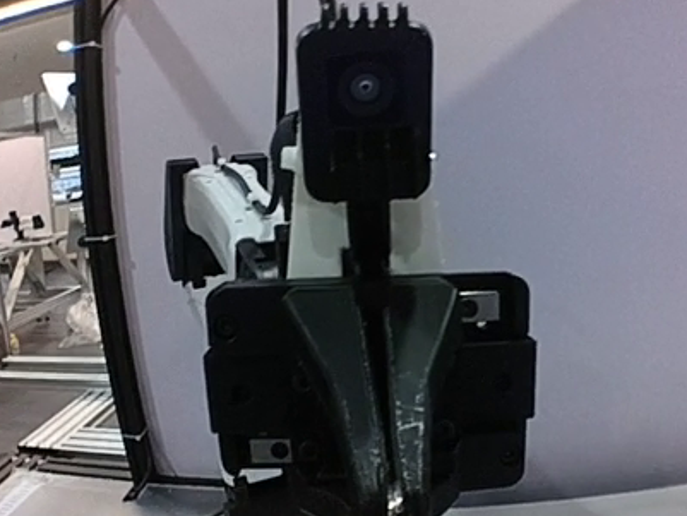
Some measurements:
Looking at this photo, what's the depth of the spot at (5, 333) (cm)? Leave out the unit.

401

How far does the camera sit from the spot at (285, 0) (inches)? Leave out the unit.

25

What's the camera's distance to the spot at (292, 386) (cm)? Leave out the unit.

17

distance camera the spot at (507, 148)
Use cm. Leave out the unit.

67

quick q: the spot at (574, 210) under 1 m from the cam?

Yes

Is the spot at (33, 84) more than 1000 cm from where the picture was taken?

No

